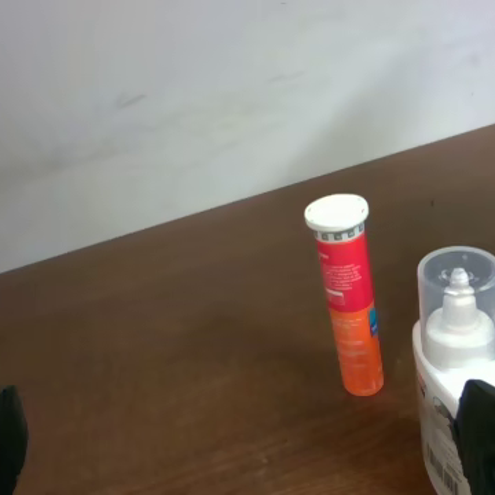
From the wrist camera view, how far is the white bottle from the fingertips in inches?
5
